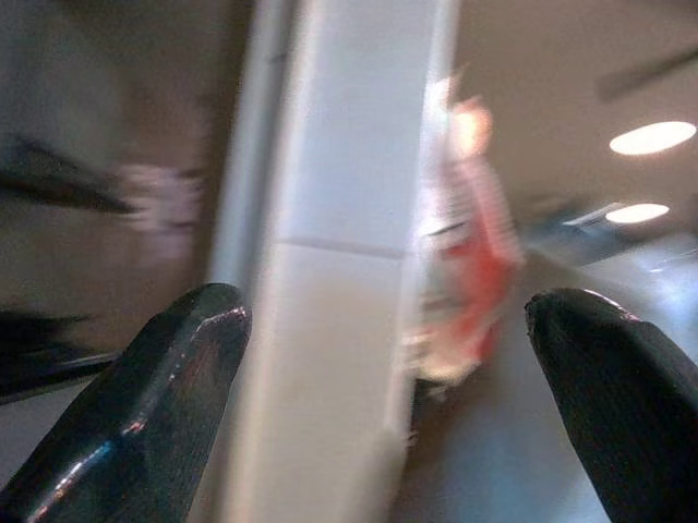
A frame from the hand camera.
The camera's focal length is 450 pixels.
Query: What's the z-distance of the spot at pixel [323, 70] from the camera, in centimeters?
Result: 45.2
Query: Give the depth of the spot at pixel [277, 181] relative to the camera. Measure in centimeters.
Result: 43.3
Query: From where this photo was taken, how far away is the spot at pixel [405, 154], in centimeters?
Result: 44.9
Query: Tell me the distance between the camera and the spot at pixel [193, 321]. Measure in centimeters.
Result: 7.6
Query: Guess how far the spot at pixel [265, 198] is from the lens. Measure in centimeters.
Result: 43.2
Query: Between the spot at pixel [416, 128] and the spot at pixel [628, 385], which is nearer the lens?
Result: spot at pixel [628, 385]
